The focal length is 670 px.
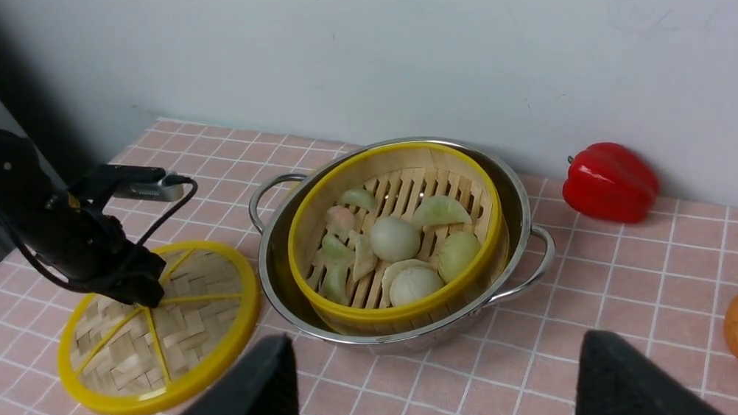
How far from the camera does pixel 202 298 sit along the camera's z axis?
0.74m

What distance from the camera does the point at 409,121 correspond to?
2.708ft

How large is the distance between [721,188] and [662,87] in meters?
0.13

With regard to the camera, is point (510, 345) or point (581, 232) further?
point (581, 232)

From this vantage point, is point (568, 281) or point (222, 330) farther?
point (222, 330)

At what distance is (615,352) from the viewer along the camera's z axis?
101 millimetres

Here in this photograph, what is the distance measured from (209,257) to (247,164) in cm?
19.0

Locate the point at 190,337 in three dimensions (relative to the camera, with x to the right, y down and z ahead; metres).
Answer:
(-0.185, 0.135, 0.711)

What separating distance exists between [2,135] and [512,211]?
1.471 feet

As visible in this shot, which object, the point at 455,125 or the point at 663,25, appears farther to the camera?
the point at 455,125

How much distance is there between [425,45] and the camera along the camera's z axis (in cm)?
72.9

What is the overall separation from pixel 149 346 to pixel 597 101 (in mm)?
527

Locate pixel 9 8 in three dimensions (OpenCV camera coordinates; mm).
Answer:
(-556, -309, 1078)

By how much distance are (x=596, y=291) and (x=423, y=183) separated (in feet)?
0.73

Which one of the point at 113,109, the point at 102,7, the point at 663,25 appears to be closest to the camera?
the point at 663,25

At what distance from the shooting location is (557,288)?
654mm

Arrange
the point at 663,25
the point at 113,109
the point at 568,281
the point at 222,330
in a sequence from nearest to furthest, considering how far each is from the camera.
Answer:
the point at 663,25, the point at 568,281, the point at 222,330, the point at 113,109

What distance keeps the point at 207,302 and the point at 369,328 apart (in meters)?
0.22

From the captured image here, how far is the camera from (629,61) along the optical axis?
0.62 metres

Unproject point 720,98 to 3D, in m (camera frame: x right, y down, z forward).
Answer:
(0.325, -0.101, 0.602)

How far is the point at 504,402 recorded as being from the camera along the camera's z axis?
58.4cm

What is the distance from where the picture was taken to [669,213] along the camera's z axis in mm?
683

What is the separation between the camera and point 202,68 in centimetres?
95.1
